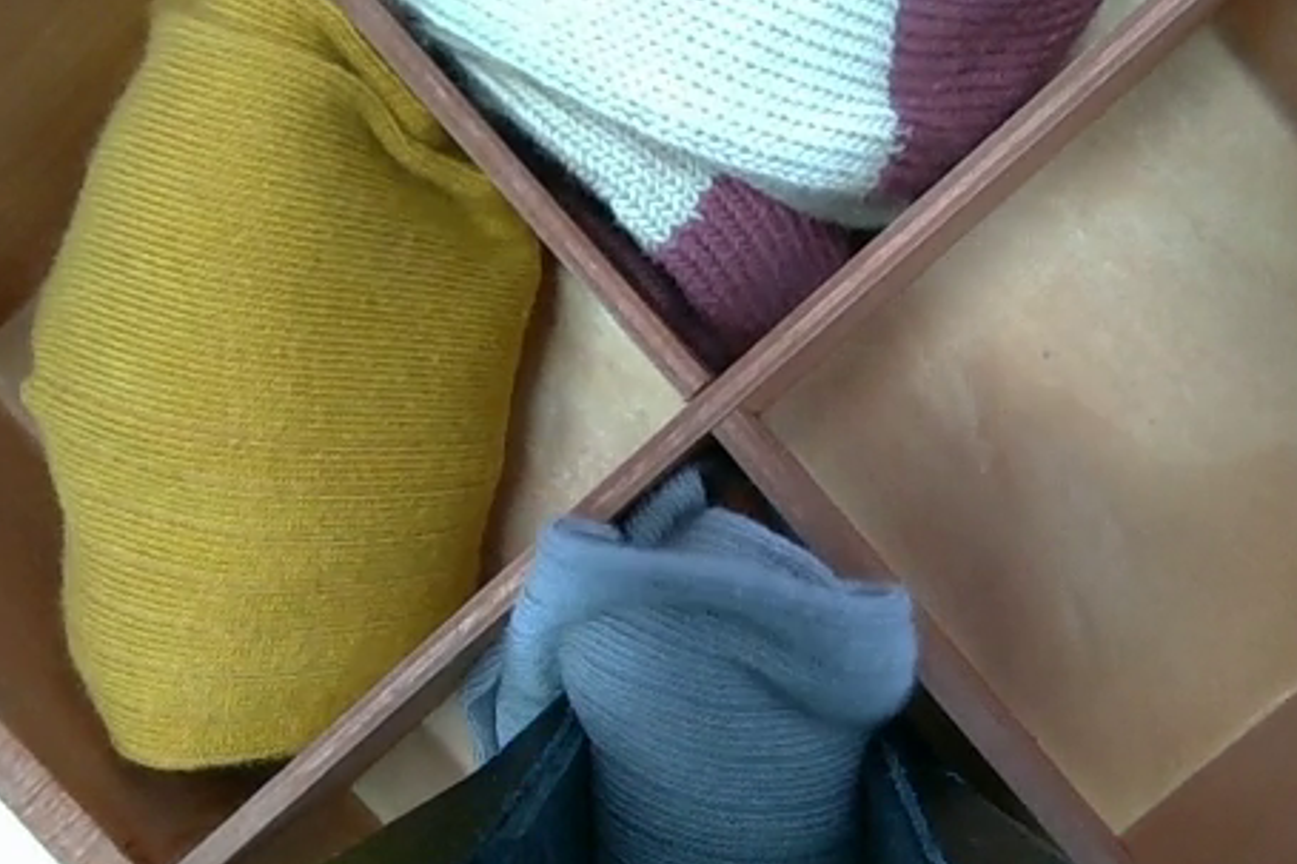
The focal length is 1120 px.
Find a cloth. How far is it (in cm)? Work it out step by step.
Position in the image: (289, 297)
Opposite edges: (193, 765), (343, 19)
Size in the image = sqrt((343 - 193)^2 + (765 - 19)^2) = 761 px
Physical size ≈ 8.4 cm
Depth = focal length * physical size / size in the image = 1120 * 8.4 / 761 = 12.4 cm
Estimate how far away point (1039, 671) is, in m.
0.162
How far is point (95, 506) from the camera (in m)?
0.124
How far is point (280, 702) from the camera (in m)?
0.132
